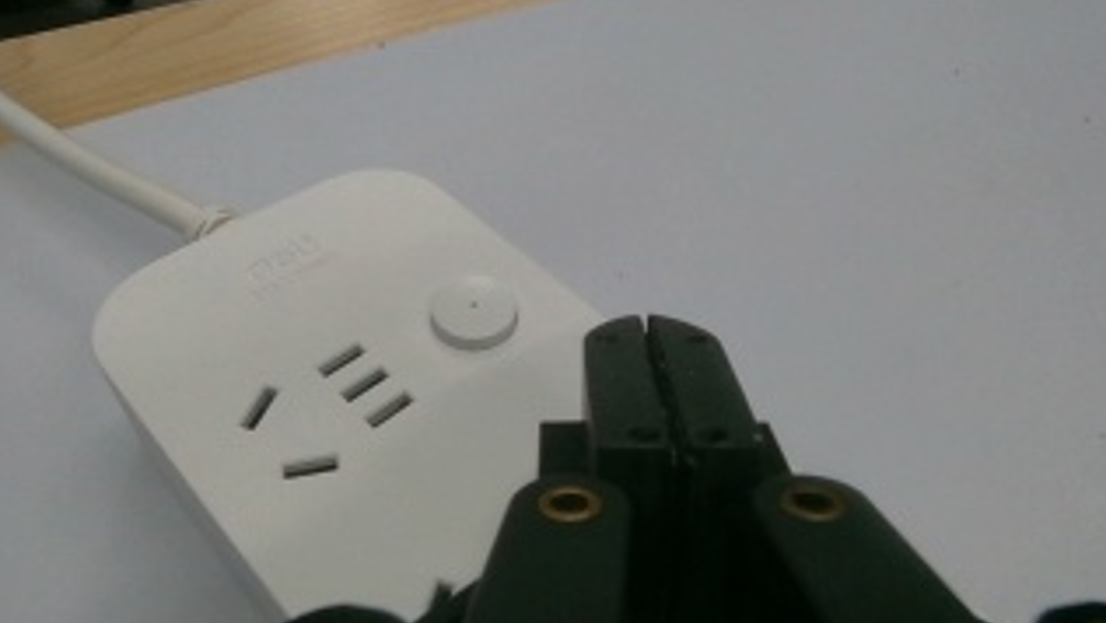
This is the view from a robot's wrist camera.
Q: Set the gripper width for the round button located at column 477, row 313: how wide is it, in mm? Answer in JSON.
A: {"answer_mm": 14}
